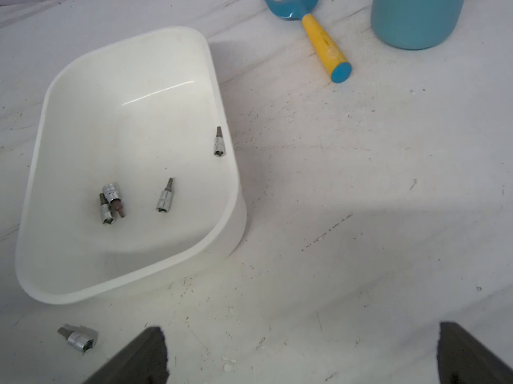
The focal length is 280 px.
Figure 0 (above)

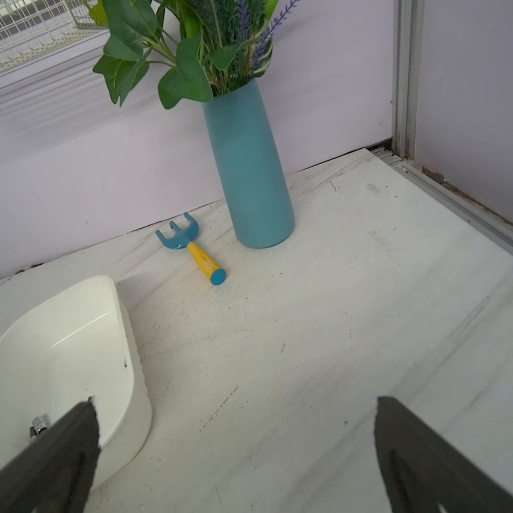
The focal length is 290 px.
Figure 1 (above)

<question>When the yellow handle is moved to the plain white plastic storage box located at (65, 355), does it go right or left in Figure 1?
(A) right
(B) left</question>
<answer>(B) left</answer>
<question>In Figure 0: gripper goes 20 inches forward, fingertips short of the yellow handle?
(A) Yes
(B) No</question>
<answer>(B) No</answer>
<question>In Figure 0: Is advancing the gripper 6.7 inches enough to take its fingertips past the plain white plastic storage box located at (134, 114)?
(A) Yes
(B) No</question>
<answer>(B) No</answer>
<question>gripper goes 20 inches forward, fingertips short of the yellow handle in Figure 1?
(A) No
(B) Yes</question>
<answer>(A) No</answer>
